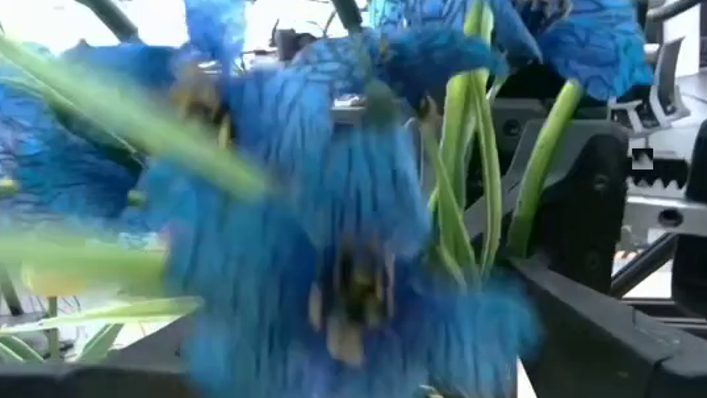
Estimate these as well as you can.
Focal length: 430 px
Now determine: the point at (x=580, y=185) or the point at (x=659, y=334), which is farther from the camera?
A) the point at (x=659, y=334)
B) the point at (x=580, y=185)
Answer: B) the point at (x=580, y=185)
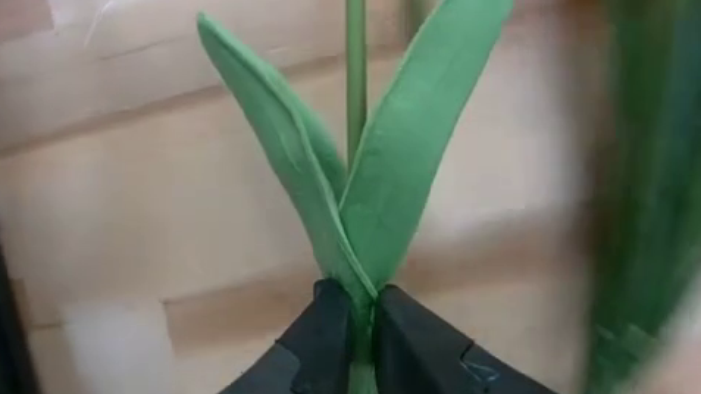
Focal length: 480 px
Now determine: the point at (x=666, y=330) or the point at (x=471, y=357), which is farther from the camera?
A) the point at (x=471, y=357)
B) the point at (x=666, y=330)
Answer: B) the point at (x=666, y=330)
